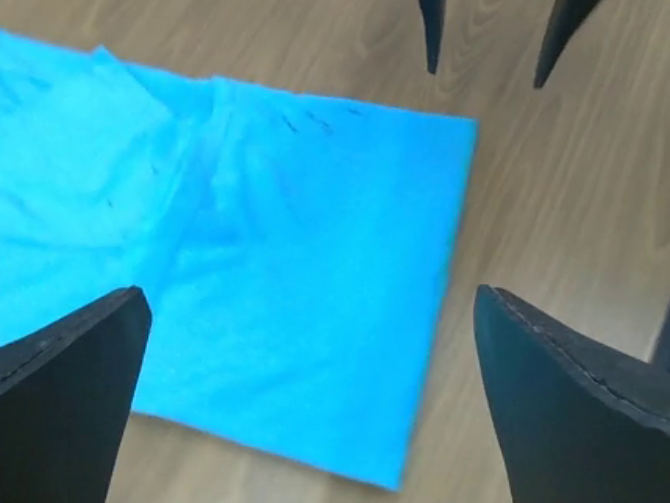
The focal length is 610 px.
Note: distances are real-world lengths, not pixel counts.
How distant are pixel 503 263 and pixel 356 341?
0.346 ft

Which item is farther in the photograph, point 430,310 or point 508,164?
point 508,164

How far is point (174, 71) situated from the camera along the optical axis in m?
0.46

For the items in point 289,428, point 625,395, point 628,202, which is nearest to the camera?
point 625,395

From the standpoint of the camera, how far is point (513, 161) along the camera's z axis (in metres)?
0.41

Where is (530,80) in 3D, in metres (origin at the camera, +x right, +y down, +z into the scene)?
(0.139, -0.122, 0.431)

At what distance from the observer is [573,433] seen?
0.07 metres

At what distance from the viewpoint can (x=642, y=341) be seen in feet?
1.18

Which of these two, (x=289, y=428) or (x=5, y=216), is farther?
(x=5, y=216)

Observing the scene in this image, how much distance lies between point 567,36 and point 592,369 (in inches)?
10.79

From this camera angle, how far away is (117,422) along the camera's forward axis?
0.11m

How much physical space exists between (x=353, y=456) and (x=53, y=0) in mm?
434

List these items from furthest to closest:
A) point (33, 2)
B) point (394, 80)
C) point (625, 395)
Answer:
point (33, 2)
point (394, 80)
point (625, 395)

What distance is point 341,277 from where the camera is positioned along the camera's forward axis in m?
0.39

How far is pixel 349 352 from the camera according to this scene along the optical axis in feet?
1.20

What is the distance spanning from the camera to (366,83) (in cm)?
44.2

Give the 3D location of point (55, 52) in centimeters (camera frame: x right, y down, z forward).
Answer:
(-21.8, -15.5, 46.8)

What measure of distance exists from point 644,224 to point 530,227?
7.2 centimetres

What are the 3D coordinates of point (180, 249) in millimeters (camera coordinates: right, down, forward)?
(-101, -2, 398)

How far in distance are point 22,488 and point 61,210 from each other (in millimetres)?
370

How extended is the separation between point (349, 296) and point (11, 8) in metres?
0.38

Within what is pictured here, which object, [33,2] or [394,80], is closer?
[394,80]

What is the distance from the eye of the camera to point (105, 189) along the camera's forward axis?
419mm
